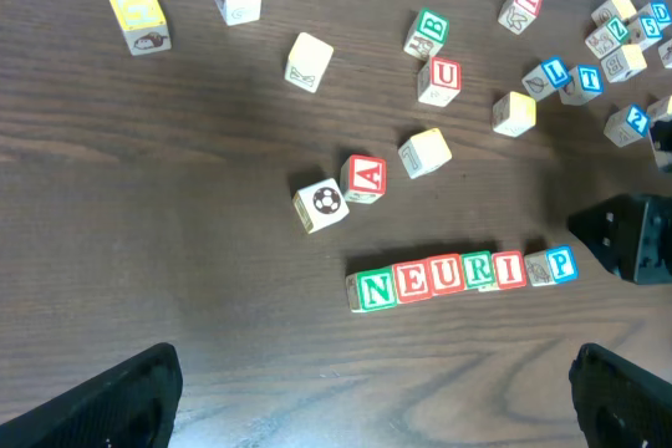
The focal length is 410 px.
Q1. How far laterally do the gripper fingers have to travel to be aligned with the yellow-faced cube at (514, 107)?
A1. Right 0.135 m.

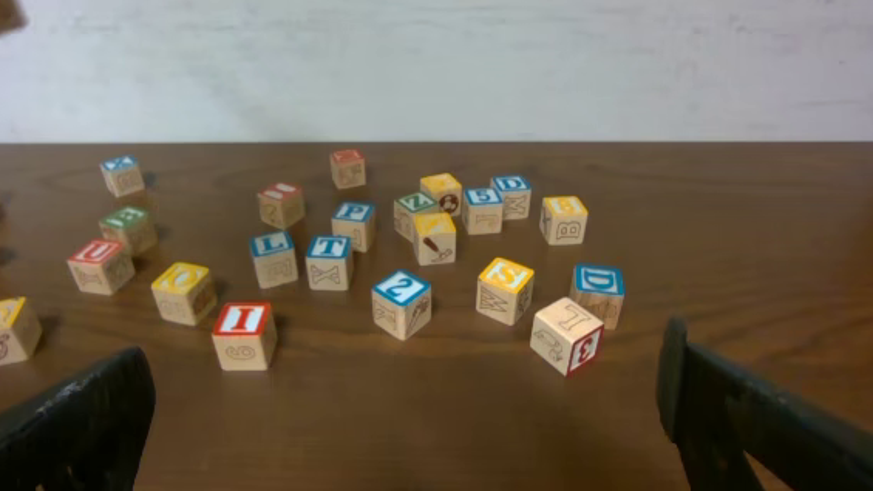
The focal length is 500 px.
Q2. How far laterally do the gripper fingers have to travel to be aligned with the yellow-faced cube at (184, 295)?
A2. Left 0.147 m.

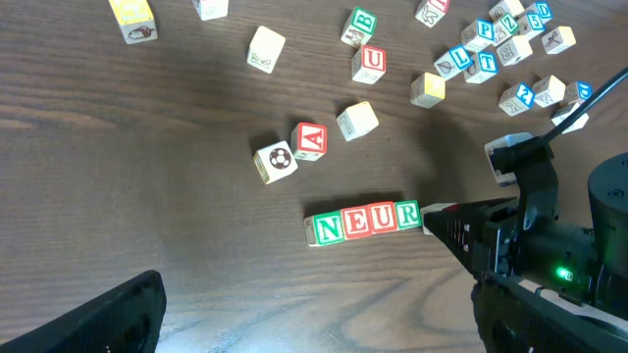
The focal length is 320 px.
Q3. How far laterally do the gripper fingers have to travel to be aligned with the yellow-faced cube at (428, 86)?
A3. Right 0.135 m.

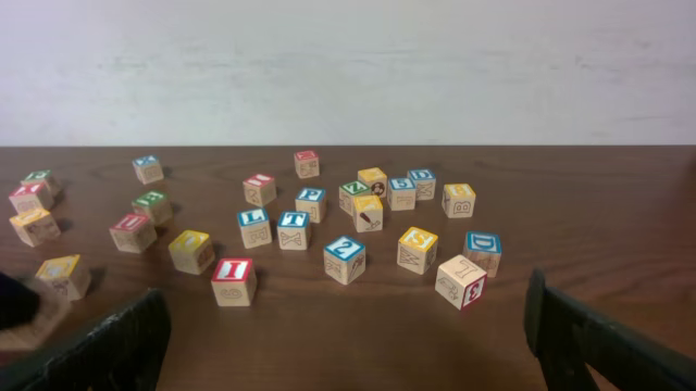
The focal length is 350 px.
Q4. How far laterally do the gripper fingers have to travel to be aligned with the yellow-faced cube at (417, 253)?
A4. Right 0.068 m.

